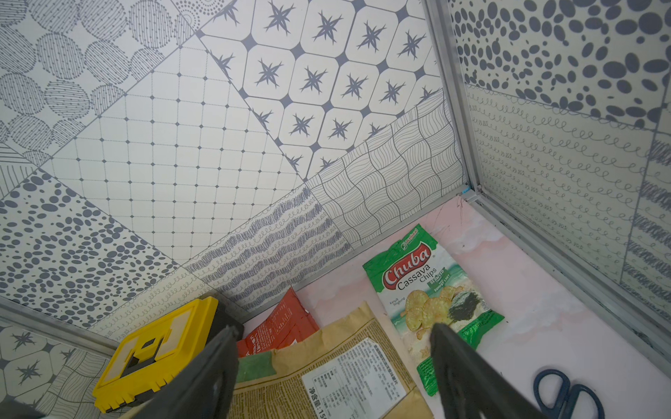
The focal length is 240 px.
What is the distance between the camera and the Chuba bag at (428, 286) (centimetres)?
51.1 cm
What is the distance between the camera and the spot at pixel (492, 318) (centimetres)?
41.1 cm
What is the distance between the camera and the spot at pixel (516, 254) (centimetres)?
47.8 cm
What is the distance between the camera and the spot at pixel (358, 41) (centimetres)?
46.3 cm
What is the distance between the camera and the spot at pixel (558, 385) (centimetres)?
33.6 cm
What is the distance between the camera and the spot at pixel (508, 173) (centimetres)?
53.1 cm
